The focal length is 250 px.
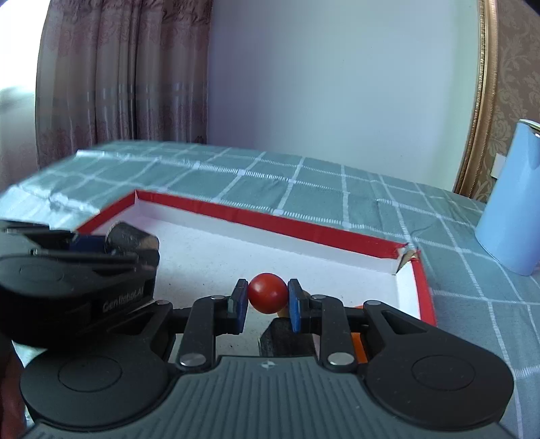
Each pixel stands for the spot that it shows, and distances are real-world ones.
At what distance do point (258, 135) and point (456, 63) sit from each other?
95.0cm

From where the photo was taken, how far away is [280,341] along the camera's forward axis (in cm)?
13.3

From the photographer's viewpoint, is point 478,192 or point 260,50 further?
point 260,50

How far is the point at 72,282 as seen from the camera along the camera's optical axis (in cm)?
6.7

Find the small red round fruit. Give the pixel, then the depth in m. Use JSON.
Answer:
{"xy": [267, 293], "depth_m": 0.125}

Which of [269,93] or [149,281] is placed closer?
[149,281]

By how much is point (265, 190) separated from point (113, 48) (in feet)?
2.74

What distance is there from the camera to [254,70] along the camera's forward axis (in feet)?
3.32

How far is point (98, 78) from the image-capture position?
64.4 cm

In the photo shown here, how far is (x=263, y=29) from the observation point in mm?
893

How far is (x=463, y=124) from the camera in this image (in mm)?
679

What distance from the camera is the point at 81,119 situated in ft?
2.27

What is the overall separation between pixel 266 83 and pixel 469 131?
0.87m

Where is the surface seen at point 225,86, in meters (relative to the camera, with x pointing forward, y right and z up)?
(1.114, -0.210, 0.696)

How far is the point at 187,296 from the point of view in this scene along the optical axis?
0.631 ft

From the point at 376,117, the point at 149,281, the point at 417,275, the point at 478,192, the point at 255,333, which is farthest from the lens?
the point at 376,117

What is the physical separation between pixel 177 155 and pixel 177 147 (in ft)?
0.23

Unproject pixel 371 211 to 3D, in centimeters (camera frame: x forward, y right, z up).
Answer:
(35.5, 15.5, 2.0)
